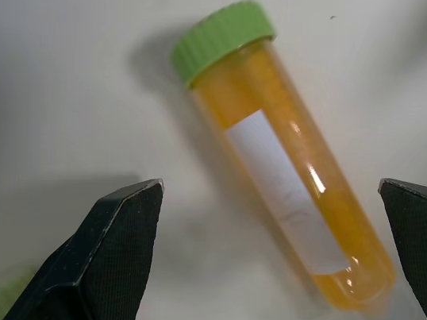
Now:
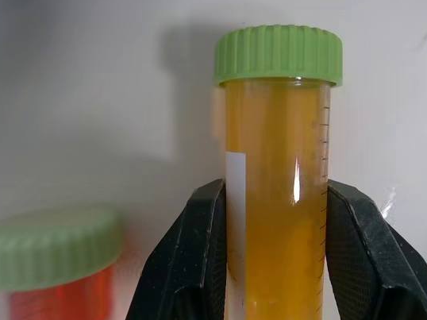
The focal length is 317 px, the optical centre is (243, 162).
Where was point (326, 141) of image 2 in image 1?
moved
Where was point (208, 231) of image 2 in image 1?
on the gripper
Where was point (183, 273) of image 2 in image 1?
on the gripper
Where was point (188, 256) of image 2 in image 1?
on the gripper
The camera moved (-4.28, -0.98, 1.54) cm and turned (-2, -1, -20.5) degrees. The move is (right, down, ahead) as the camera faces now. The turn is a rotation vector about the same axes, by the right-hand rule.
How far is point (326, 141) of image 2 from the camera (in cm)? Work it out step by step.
Same point in image 1: it moved, so can't triangulate
Estimated depth ≈ 8.8 cm
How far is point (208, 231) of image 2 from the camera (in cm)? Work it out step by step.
Same point in image 1: it moves with the camera, so can't triangulate
Estimated depth ≈ 7.3 cm
